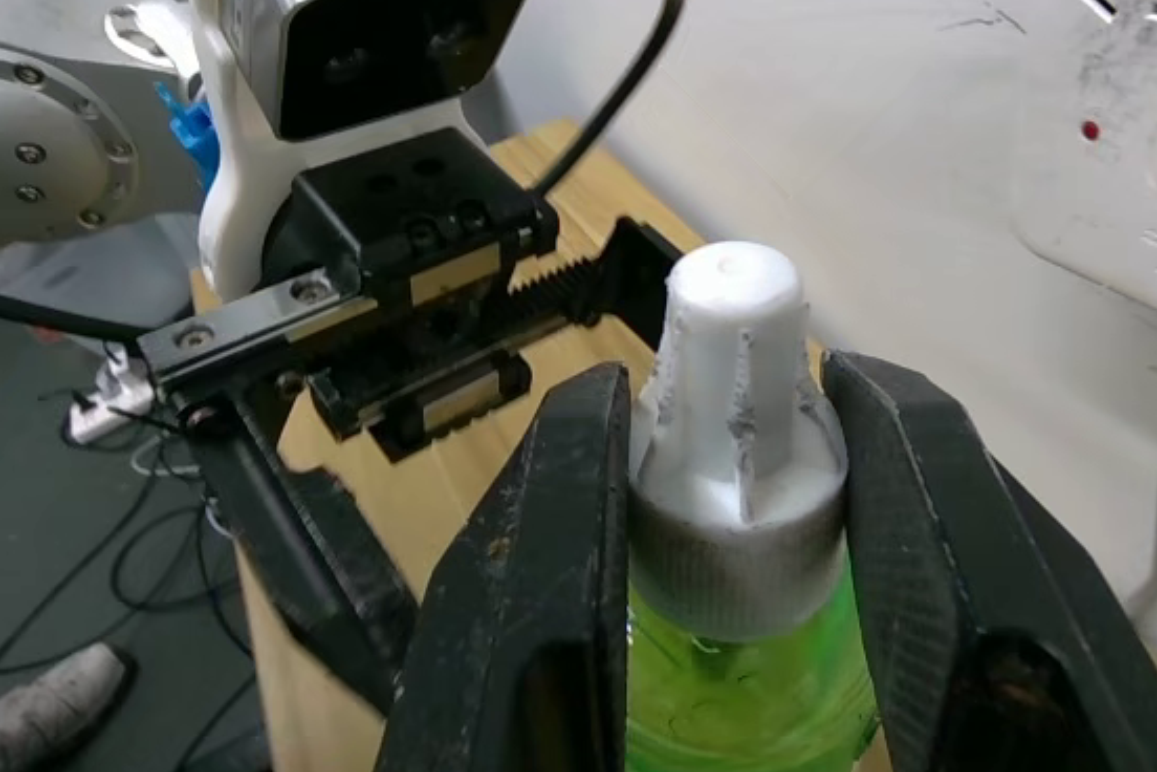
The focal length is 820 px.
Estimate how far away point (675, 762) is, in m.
0.11
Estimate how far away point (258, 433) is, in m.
0.13
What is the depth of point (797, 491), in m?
0.09
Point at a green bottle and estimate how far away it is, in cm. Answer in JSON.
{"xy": [753, 708], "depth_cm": 10.6}
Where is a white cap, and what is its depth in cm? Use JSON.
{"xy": [734, 431], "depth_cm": 8.4}
